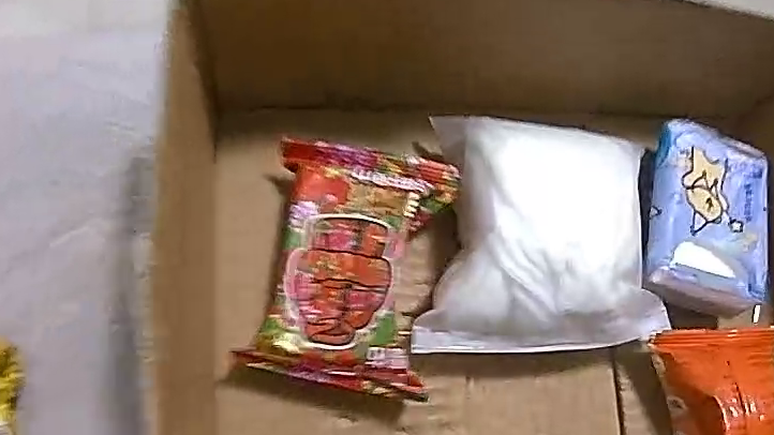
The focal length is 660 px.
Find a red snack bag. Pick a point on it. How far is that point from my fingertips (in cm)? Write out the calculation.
Where the fingertips would meet: at (380, 428), depth ≈ 13.1 cm
Red snack bag: at (345, 270), depth ≈ 29.6 cm
Ahead = object depth - fingertip depth = 29.6 - 13.1 = 16.5 cm
Right of the fingertips ≈ -1.6 cm
Down from the fingertips ≈ -2.9 cm
Distance = sqrt(ahead^2 + right^2 + down^2) = sqrt(16.5^2 + (-1.6)^2 + (-2.9)^2) = 16.8 cm
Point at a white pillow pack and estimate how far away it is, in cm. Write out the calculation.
Pixel: (538, 227)
Edges: (536, 125), (541, 346)
Size in the image = sqrt((541 - 536)^2 + (346 - 125)^2) = 221 px
Actual size ≈ 10.5 cm
Depth = focal length * actual size / size in the image = 660 * 10.5 / 221 = 31.4 cm
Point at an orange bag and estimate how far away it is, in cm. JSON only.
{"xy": [726, 404], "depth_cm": 28.6}
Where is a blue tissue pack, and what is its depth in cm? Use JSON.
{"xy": [710, 216], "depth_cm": 33.0}
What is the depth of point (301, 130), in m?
0.344
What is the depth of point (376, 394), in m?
0.287
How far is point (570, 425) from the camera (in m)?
0.326
